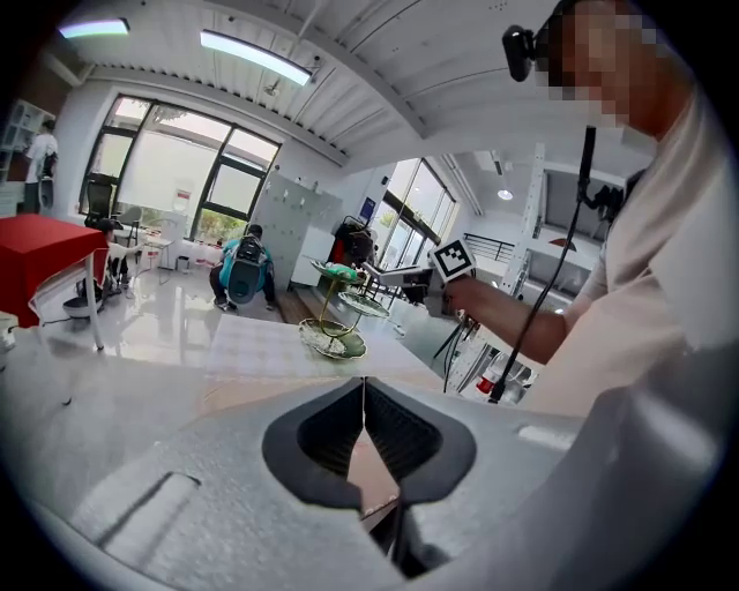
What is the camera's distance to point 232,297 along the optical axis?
1.70m

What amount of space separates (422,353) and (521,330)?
86.97 inches

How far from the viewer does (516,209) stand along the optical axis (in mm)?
4537

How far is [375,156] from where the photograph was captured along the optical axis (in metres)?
2.35

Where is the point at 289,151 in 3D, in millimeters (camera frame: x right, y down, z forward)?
(-1342, -2495, 2425)

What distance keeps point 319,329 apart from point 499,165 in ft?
18.77

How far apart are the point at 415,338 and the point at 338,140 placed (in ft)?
12.13

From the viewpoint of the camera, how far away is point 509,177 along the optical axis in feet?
12.29

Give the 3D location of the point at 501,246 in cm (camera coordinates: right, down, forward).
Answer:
(464.7, -162.6, 501.4)

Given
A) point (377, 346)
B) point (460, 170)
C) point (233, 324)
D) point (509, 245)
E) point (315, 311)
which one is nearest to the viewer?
point (233, 324)

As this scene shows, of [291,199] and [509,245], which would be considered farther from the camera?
[509,245]

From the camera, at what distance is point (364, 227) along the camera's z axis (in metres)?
3.31

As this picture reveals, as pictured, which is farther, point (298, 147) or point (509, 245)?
point (509, 245)

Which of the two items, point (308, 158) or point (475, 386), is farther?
point (308, 158)

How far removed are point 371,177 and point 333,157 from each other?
998 millimetres

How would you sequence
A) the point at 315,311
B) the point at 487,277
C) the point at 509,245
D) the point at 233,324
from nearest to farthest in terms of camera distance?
the point at 233,324 < the point at 315,311 < the point at 509,245 < the point at 487,277

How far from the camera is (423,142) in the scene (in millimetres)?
1654

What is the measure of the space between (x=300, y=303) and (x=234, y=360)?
240.2cm

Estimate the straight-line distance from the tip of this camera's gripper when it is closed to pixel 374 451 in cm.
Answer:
30.5

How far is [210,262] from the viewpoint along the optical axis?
2236 millimetres

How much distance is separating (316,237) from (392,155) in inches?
69.25

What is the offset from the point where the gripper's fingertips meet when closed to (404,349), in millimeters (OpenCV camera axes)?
(183, 220, 719)

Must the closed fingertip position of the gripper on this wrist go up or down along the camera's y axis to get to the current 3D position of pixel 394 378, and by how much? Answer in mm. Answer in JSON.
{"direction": "down", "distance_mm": 233}

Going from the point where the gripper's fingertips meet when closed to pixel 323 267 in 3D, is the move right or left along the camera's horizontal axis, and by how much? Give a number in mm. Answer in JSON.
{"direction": "left", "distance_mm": 132}

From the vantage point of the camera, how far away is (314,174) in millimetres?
2828

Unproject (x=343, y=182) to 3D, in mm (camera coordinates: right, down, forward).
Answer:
(-453, -2254, 3193)

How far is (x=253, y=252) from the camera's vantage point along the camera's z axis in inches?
68.09
